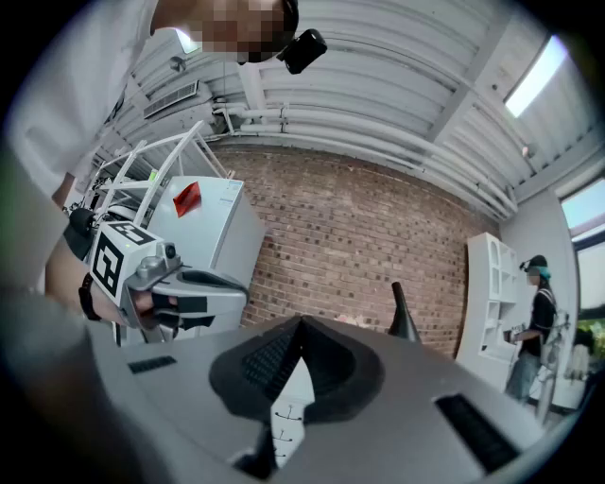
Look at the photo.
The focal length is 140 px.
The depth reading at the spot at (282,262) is 1.096 m.
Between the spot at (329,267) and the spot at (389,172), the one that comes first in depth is the spot at (329,267).
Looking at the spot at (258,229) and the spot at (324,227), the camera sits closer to the spot at (258,229).
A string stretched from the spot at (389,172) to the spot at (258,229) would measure 1.496 m.
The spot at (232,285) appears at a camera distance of 0.167 m.
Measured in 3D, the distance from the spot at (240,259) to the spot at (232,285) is 0.667 m.
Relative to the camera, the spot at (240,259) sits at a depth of 0.775 m.
